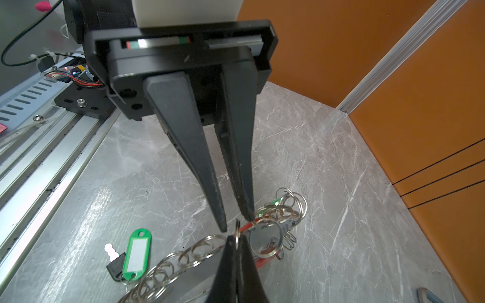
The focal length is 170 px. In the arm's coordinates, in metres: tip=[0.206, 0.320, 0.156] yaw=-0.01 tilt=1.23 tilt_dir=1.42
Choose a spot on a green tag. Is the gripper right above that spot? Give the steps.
Green tag: pixel (140, 238)
Going straight down, the gripper lands at: (186, 278)
Gap right in the picture: about -0.059 m
Gap up in the picture: about 0.032 m
Picture right, in the arm's axes = (cos(yaw), sin(yaw)) = (cos(-0.01), sin(-0.01)) = (1.000, -0.010)
Picture up, in the arm's axes = (-sin(yaw), cos(yaw)) = (0.010, 1.000)
Move = gap right * picture right + gap up * picture up = -0.059 * (1.000, -0.010) + 0.032 * (0.010, 1.000) = (-0.059, 0.033) m
Target = tip + move = (0.206, 0.320) + (-0.059, 0.033) = (0.147, 0.353) m
Distance to move = sqrt((-0.059)^2 + 0.033^2) = 0.068 m
Lined up (within 0.02 m)? 0.068 >= 0.02, so no
